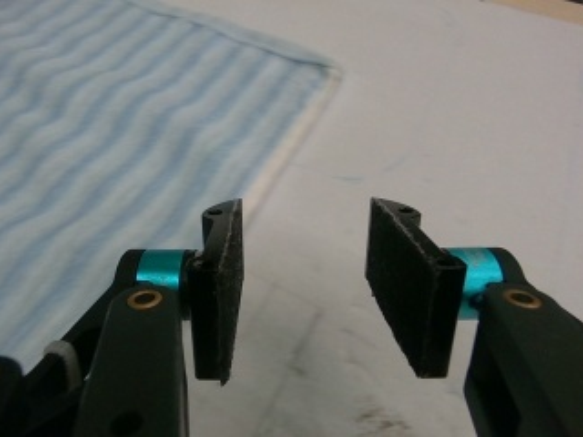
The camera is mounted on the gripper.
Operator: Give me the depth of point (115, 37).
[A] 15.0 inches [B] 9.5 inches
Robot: [B]
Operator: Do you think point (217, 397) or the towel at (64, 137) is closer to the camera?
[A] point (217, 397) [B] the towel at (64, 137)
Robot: [A]
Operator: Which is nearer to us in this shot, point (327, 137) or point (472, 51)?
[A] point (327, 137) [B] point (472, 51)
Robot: [A]
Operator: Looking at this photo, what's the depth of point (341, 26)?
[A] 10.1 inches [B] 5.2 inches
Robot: [A]
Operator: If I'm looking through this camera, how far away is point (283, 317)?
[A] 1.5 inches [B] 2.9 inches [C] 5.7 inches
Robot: [C]
